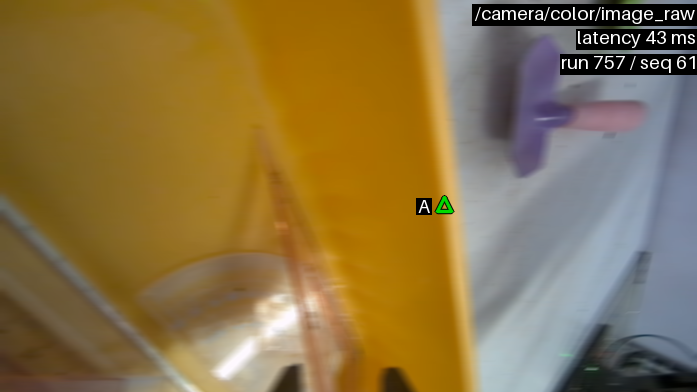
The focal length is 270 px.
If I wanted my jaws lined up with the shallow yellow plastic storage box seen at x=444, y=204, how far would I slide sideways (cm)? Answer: Something like 2.4 cm right.
